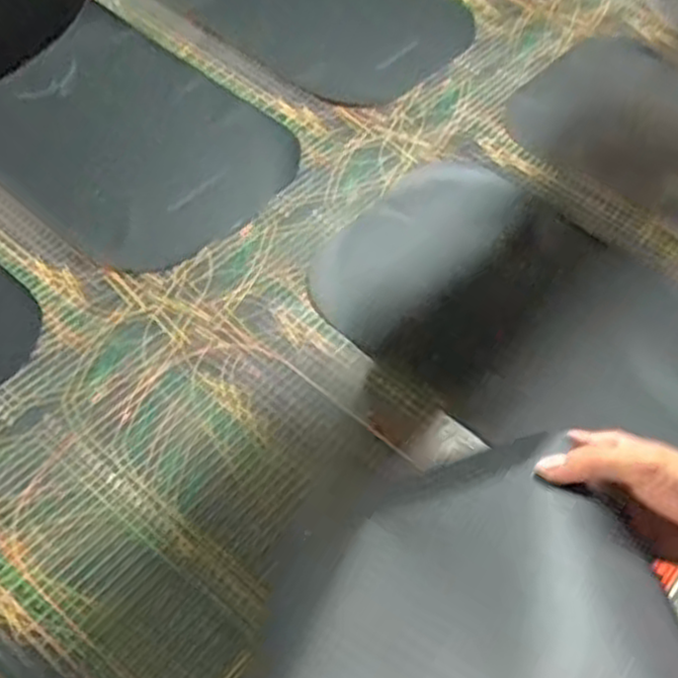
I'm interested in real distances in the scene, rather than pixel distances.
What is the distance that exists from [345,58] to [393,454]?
64.1 cm

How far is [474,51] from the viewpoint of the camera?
117.4 centimetres

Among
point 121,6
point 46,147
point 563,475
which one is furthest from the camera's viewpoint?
point 121,6

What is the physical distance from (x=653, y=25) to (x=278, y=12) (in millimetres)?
577

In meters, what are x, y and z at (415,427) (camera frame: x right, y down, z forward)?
(0.080, 0.092, 0.816)

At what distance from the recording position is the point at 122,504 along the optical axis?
2.505 feet

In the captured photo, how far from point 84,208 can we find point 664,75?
33.31 inches

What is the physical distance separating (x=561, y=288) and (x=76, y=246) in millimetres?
579

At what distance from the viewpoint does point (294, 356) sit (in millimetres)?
867

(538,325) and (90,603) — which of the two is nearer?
(90,603)

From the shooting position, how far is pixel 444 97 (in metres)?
1.106

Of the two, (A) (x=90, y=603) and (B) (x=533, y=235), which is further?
(B) (x=533, y=235)

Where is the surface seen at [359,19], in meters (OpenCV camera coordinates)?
(0.032, -0.451, 1.147)

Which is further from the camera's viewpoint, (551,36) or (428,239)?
(551,36)

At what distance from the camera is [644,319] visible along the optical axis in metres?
0.935

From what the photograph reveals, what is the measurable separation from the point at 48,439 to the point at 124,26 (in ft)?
2.202

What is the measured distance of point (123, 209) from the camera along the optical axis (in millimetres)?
993

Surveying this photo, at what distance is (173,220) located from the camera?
0.982m

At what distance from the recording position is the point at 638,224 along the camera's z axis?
100.7cm

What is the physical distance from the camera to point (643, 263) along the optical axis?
973mm

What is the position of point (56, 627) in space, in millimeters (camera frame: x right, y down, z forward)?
(-246, 253, 703)

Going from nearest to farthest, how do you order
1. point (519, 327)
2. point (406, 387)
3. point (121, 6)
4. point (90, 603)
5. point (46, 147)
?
point (90, 603)
point (406, 387)
point (519, 327)
point (46, 147)
point (121, 6)

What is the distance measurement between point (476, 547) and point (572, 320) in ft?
1.840
